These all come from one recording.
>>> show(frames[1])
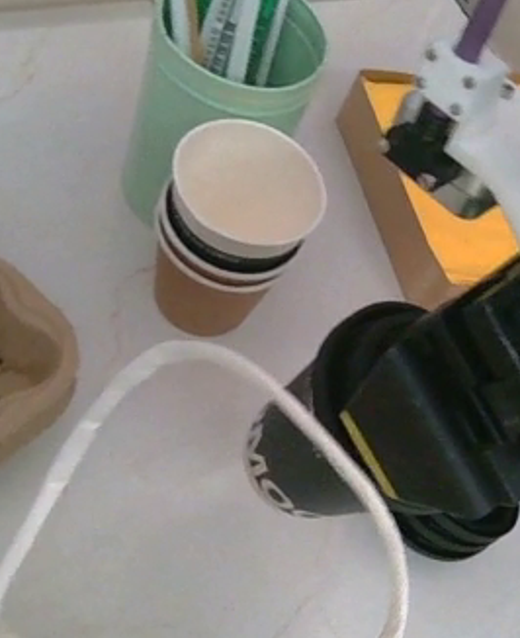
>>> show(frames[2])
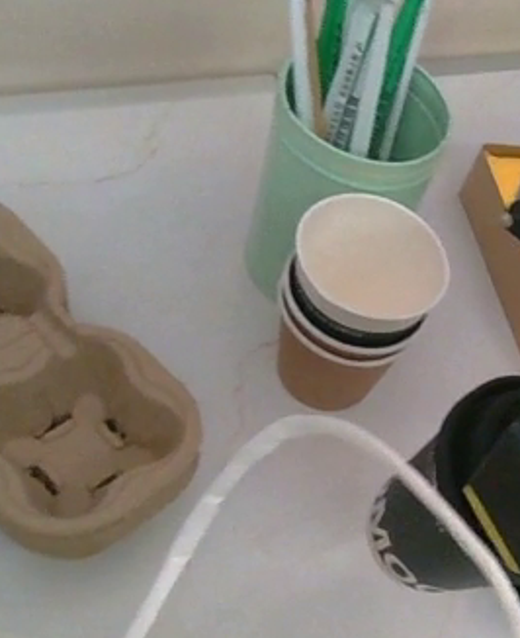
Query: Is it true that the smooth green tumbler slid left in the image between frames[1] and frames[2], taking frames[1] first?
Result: No
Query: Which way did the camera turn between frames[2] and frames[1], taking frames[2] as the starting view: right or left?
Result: Right
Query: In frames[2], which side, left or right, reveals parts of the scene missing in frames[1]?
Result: Left
